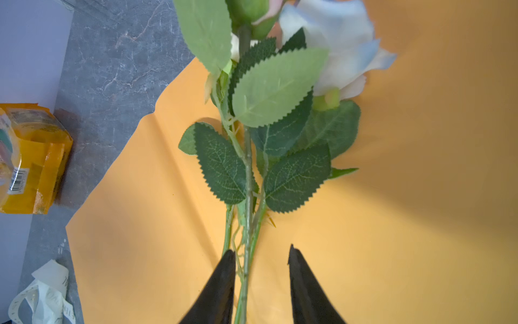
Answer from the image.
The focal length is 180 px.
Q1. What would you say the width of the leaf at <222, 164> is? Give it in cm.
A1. 2.5 centimeters

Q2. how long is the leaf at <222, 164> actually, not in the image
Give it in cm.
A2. 5.7 centimeters

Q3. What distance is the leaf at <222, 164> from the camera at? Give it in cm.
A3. 12.4 centimeters

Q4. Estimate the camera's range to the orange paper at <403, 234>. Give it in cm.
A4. 11.9 centimeters

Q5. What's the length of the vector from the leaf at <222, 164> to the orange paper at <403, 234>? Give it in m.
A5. 0.127 meters

